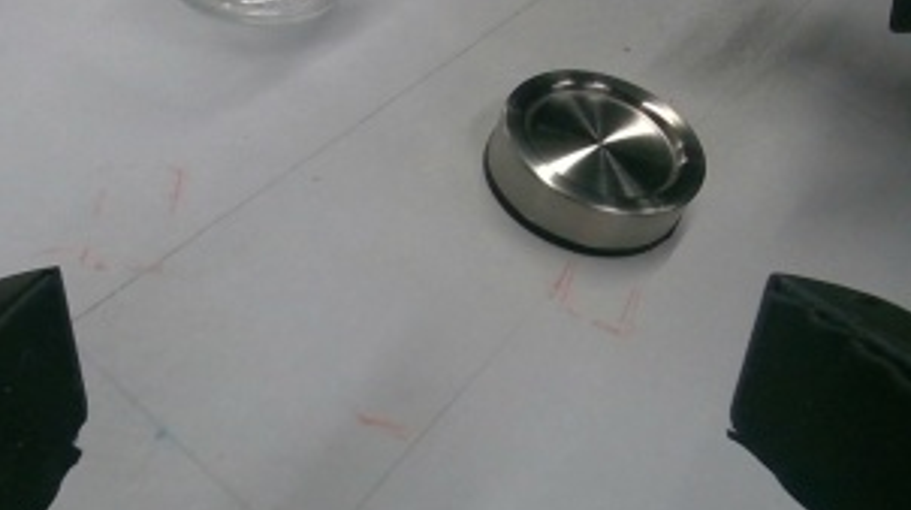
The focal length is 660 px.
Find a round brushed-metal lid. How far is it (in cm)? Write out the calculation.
Position in the image: (595, 158)
Edge pixels: (500, 116), (684, 207)
Span in pixels = sqrt((684 - 500)^2 + (207 - 116)^2) = 205 px
Physical span ≈ 6.7 cm
Distance = focal length * physical span / span in pixels = 660 * 6.7 / 205 = 21.6 cm
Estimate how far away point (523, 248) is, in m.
0.217
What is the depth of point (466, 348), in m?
0.193
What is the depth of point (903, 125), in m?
0.289
